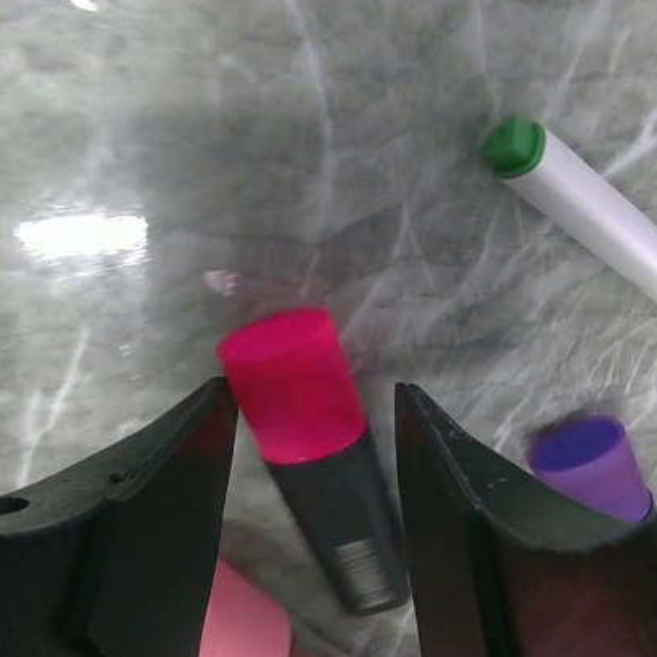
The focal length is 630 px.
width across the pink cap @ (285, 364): 2.5 centimetres
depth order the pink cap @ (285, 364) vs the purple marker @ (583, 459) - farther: The purple marker
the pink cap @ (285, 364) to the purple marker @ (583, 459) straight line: 8.2 centimetres
